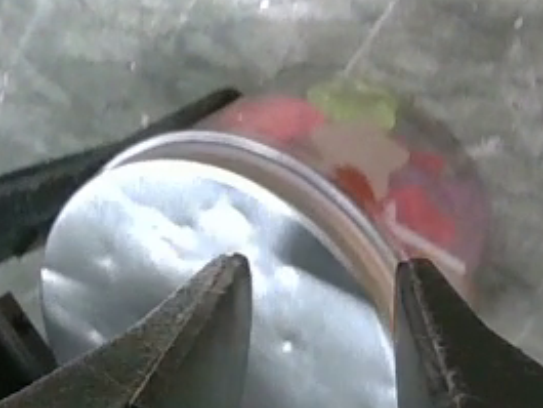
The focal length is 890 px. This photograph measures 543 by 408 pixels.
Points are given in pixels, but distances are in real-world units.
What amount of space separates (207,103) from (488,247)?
7.7cm

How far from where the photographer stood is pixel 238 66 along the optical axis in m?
0.23

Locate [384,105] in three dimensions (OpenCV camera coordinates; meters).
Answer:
(0.027, -0.024, 0.211)

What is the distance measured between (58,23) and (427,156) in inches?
4.34

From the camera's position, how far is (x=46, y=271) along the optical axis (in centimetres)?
18.9

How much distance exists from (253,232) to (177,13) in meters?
0.09

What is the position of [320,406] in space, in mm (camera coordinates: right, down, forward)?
(10, 38, 168)

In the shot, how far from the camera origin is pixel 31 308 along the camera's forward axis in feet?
0.98

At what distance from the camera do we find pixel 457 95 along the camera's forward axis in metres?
0.20

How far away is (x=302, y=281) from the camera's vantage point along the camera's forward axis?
0.16 metres

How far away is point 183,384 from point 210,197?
7.0 centimetres

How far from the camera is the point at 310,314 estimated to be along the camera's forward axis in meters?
0.16

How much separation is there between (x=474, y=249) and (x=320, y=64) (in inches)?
2.27

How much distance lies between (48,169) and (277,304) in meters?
0.09

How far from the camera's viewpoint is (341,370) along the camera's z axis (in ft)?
0.53

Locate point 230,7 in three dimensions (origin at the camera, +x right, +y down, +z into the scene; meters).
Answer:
(-0.010, -0.049, 0.220)

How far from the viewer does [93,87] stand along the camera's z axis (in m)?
0.25

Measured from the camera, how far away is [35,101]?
261mm
